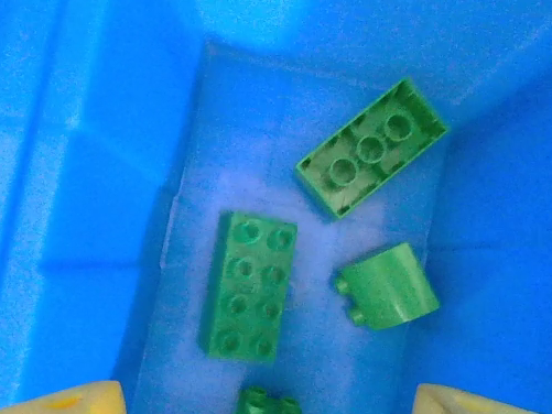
**If the green lego seen at (392, 132) were moved halfway toward the green brick seen at (252, 259), would it then be right of the green brick seen at (252, 259) in the camera's view?**
yes

**Camera's view: is leftward or rightward the way to push the green brick seen at (252, 259) so it ends up touching the green lego seen at (392, 132)?**
rightward

**If each object's y is its pixel distance from the top edge of the image, which is farther from zero, the green lego seen at (392, 132) or the green brick seen at (252, 259)?**
the green brick

